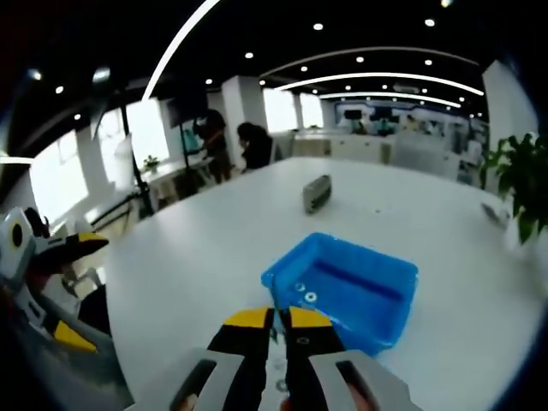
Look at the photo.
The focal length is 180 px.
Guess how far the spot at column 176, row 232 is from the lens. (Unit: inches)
17.8 inches
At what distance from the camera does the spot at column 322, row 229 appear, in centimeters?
37.7 centimeters
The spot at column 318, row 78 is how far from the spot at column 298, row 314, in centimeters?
565.8 centimeters
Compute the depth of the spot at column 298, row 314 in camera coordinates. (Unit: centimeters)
8.8 centimeters
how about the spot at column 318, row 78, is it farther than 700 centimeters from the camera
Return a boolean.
false
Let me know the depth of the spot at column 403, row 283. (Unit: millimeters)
188 millimeters
